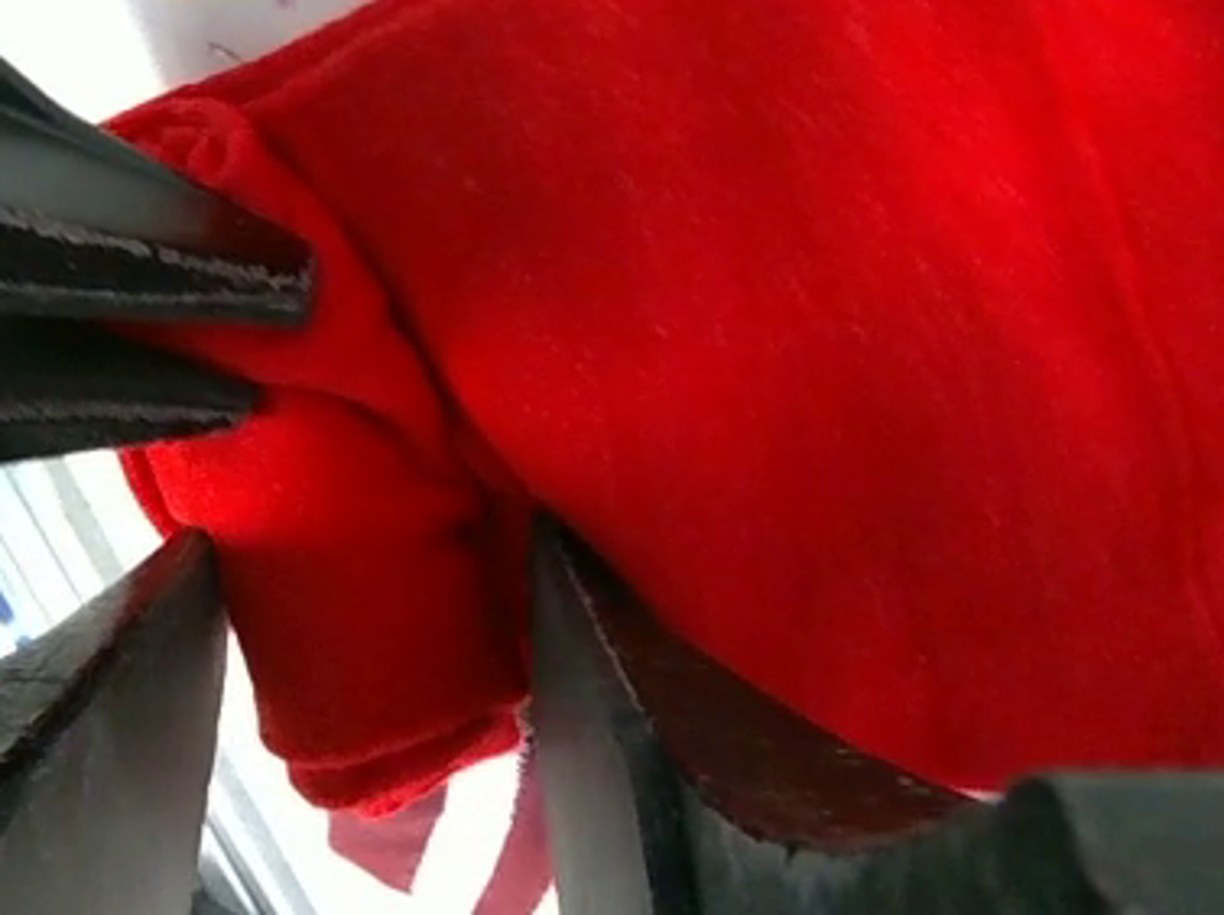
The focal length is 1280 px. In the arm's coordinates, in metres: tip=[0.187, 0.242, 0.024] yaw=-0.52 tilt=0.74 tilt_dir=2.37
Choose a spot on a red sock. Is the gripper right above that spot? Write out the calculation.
Red sock: at (920, 199)
Where the gripper would land: (377, 548)
Gap right in the image ≈ 0.045 m
Gap up in the image ≈ 0.059 m
Image right, in the arm's axes = (cos(yaw), sin(yaw)) = (cos(-0.52), sin(-0.52)) = (0.868, -0.497)
Image up, in the arm's axes = (-sin(yaw), cos(yaw)) = (0.497, 0.868)
Move = gap right × image right + gap up × image up = 0.045 × (0.868, -0.497) + 0.059 × (0.497, 0.868) = (0.068, 0.029) m
Target = tip + move = (0.187, 0.242) + (0.068, 0.029) = (0.255, 0.271) m
Distance to move = √(0.068² + 0.029²) = 0.074 m
Lined up (within 0.02 m)? 0.074 ≥ 0.02, so no
